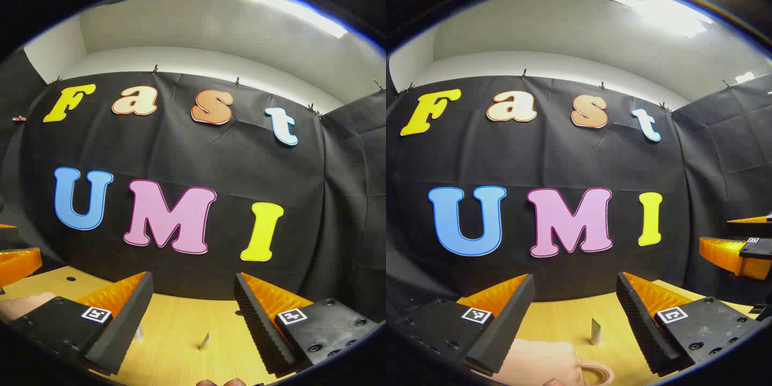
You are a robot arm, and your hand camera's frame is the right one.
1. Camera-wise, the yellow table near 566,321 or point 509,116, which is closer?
the yellow table near 566,321
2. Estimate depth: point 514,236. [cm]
59.2 centimeters
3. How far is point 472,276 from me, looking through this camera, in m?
0.505 meters
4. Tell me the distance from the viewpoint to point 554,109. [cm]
71.5 centimeters
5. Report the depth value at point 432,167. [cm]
49.2 centimeters
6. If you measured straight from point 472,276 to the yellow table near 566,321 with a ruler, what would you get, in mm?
416 millimeters
